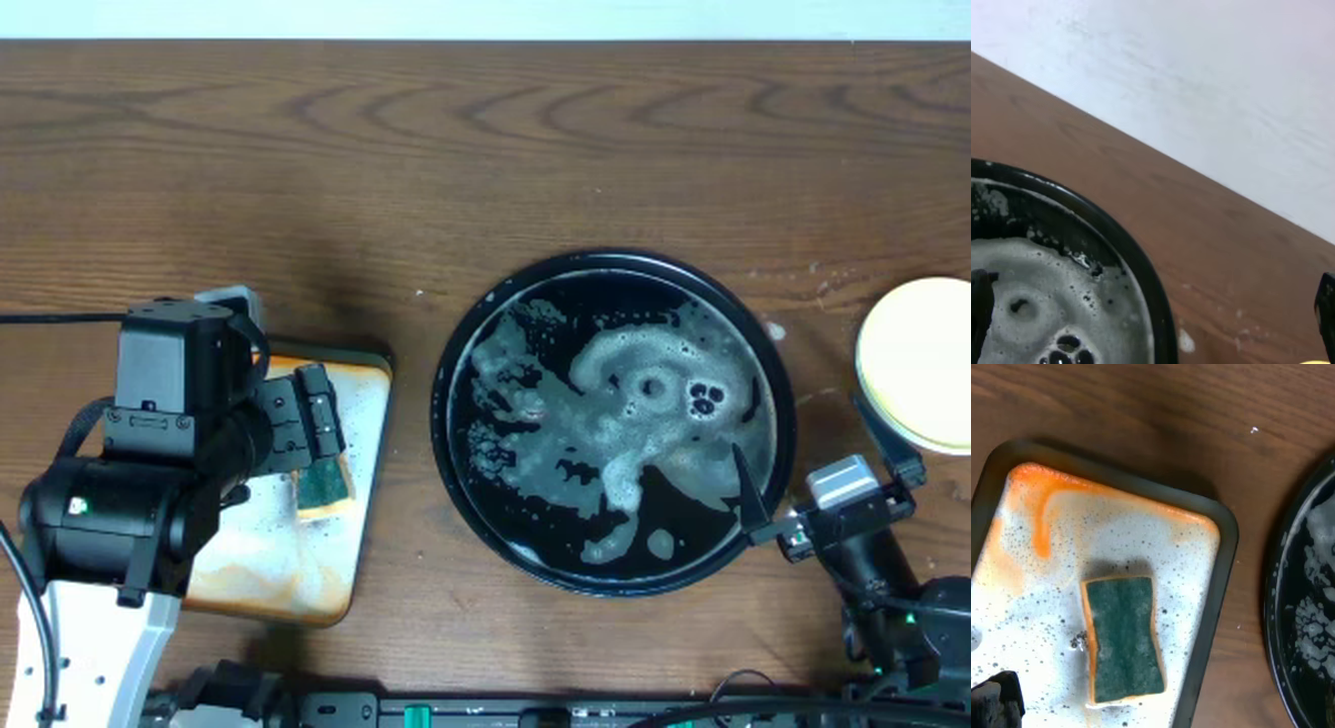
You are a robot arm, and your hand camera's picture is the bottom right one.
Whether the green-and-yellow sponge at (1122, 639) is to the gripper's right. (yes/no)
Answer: no
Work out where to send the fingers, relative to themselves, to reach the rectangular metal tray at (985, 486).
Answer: 14.0 cm left, 0.8 cm up and 19.0 cm forward in the gripper frame.
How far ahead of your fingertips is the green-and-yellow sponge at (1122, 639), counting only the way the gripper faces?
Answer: Still 13.7 cm.
